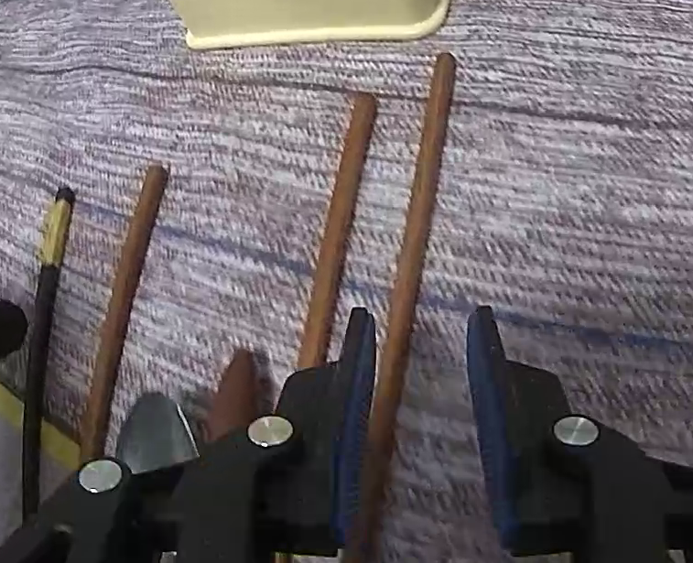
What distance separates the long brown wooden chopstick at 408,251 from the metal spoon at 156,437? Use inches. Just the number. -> 3.6
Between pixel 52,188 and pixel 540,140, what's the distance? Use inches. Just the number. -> 8.5
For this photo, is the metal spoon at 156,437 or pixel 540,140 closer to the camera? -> metal spoon at 156,437
